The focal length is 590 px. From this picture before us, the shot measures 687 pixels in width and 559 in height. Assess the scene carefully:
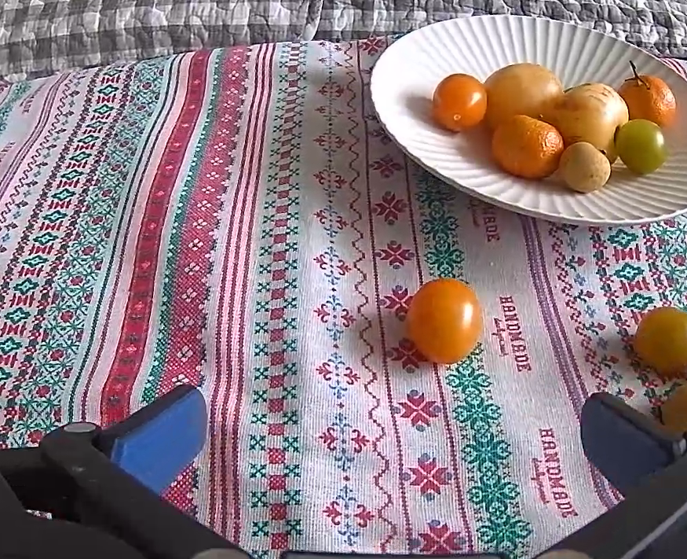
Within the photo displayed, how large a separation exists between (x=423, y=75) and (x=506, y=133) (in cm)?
8.2

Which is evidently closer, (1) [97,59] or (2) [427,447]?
(2) [427,447]

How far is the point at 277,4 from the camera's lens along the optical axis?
0.406m

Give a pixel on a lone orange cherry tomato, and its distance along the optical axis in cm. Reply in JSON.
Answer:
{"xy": [445, 320], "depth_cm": 23.5}

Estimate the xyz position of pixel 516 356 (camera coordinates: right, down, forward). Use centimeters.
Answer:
(7.6, 3.4, 25.0)

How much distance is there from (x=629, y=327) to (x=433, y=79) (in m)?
0.195

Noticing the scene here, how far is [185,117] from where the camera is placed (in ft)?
1.211

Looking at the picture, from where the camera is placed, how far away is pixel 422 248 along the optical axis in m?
0.291

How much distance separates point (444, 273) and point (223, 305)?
107 millimetres

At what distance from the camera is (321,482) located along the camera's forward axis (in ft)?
0.681

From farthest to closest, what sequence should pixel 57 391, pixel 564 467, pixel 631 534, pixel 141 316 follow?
pixel 141 316 > pixel 57 391 > pixel 564 467 > pixel 631 534

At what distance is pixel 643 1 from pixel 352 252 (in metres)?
0.346

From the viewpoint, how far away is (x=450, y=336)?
23.5cm

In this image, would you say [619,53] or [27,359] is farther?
[619,53]

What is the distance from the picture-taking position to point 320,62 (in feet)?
1.261

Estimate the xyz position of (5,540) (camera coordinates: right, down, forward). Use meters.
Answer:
(-0.043, 0.033, 0.060)

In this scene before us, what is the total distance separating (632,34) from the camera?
395 millimetres

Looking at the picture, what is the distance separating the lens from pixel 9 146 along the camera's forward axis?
14.27 inches
